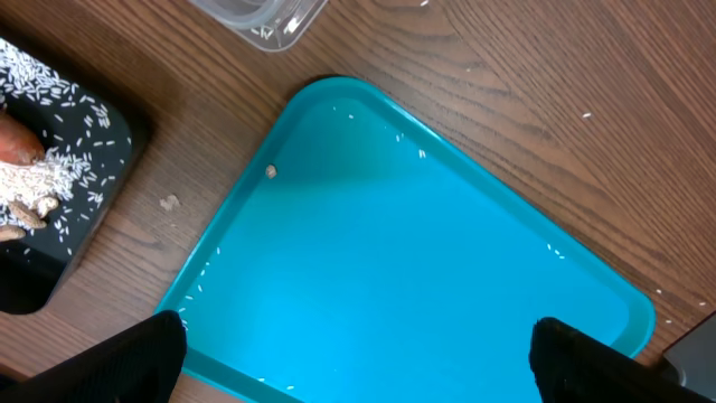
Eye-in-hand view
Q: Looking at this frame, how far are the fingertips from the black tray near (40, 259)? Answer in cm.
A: 33.4 cm
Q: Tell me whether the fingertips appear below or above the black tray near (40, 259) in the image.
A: below
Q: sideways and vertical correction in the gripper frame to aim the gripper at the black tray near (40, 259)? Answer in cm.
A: 26.4 cm to the left, 10.1 cm down
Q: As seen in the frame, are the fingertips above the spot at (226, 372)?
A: yes
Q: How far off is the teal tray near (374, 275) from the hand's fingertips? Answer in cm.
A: 23.5 cm
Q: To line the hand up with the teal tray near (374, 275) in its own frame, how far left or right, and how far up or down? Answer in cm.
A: 1.4 cm to the right, 13.1 cm down
